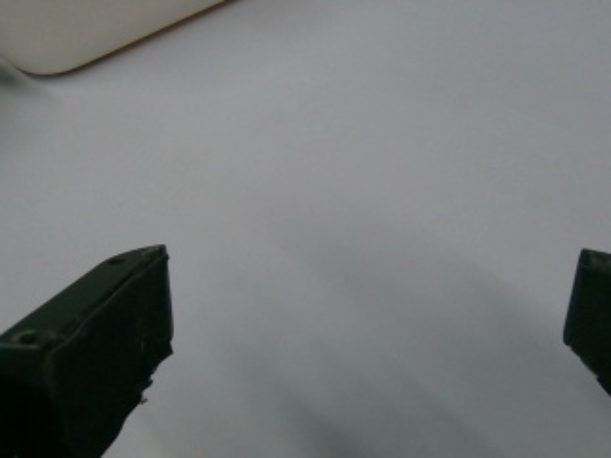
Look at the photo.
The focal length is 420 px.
**am i right that the point at (48, 378) is further from camera than the bin at pixel (65, 29)**
nope

**Of the point at (506, 130) and the point at (291, 109), which has the smaller depth?**
point at (506, 130)

**In terms of distance from the camera, by what margin does the point at (575, 247) exceed the point at (598, 268)? Measure in inches. No need to be exact. Number only.**
3

**Who's closer to the camera, the point at (415, 203) or the point at (144, 124)?**
point at (415, 203)

**How far is the bin at pixel (65, 29) from the point at (48, 378)? Measure in inches. No need to be exact. Number only.**
11

**Work out how far the point at (291, 109) is from the point at (144, 124). Measure in inches. No need to be exact. Number only.**
3

